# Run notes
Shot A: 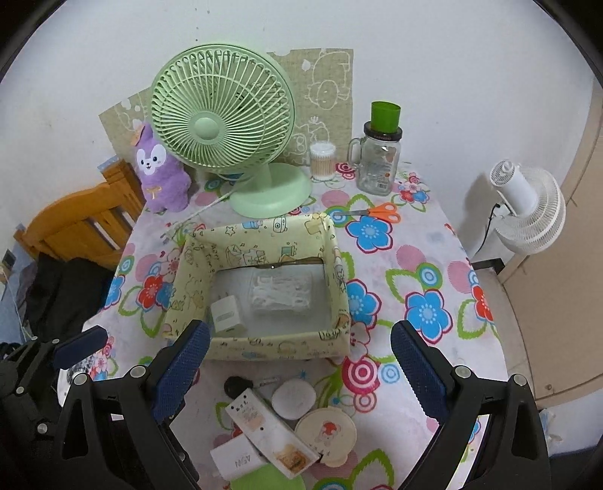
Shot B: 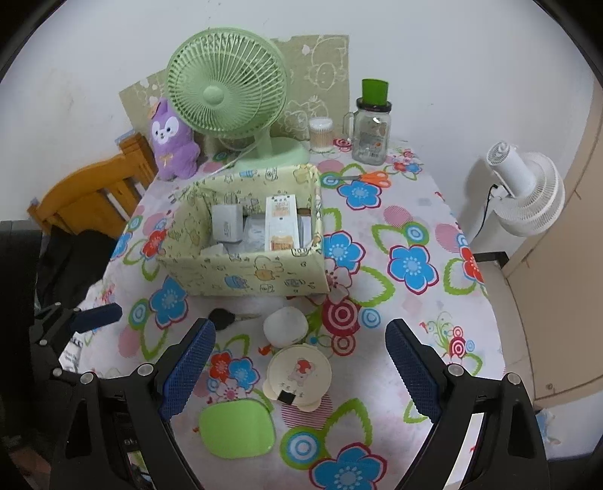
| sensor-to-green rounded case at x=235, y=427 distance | 21 centimetres. |
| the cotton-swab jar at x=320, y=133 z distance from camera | 47 centimetres. |
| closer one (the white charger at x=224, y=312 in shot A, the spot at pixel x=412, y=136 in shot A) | The white charger at x=224, y=312 in shot A. |
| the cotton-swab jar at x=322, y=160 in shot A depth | 45 centimetres. |
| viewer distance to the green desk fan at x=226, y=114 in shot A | 23 centimetres. |
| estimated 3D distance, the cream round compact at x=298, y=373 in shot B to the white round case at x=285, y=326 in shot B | 6 centimetres. |
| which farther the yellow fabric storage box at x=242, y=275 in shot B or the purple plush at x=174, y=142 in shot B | The purple plush. |
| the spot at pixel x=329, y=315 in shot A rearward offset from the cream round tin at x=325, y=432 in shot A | 9 centimetres. |
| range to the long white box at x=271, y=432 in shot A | 21 centimetres. |
